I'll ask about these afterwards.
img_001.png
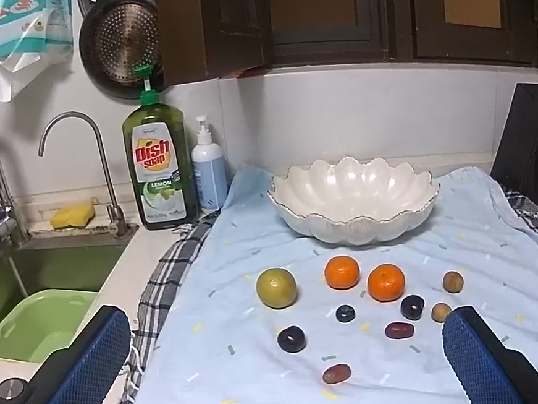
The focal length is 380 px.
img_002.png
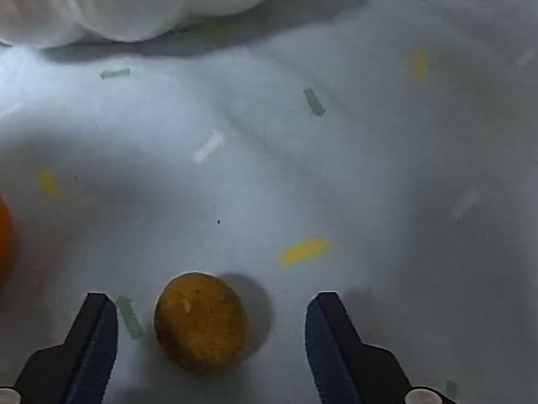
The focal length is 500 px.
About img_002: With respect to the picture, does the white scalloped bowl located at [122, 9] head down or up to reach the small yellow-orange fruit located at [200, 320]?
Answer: down
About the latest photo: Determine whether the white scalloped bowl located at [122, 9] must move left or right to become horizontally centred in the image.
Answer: right
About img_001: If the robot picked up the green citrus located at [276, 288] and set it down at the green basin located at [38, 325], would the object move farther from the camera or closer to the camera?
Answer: farther
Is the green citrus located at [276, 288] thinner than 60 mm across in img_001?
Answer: yes
